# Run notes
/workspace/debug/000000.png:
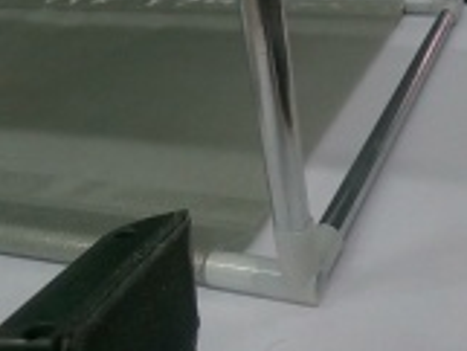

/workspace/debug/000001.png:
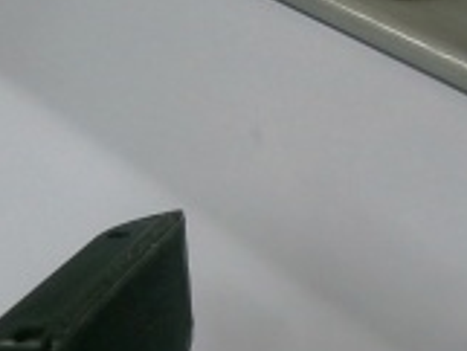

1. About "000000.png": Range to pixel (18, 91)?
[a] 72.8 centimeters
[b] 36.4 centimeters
b
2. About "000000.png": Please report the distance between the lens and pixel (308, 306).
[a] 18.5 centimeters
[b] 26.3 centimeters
a
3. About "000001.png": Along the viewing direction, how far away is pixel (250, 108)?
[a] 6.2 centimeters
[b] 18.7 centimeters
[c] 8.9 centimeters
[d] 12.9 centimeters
b
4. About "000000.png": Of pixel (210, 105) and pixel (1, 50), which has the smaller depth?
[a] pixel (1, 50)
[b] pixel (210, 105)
b
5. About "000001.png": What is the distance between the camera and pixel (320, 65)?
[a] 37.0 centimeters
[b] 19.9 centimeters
b
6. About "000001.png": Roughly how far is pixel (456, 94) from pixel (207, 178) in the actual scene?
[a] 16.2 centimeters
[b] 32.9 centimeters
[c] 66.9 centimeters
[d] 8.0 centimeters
d
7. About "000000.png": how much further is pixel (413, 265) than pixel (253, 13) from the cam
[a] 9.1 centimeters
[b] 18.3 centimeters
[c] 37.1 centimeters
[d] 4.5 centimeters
d
